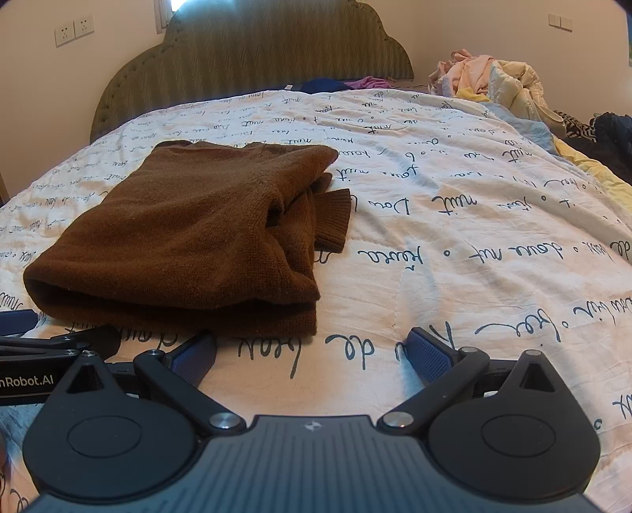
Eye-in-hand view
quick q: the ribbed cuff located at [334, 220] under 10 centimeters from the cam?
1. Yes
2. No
2
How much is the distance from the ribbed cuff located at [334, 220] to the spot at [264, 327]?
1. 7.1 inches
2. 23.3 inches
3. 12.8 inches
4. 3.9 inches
4
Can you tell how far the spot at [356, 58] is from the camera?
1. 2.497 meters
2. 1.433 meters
2
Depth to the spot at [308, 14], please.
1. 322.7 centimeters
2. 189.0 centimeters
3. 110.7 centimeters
3
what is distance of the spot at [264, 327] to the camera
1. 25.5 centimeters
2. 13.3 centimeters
2
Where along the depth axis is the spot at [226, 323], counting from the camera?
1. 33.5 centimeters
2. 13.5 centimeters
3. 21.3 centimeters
2
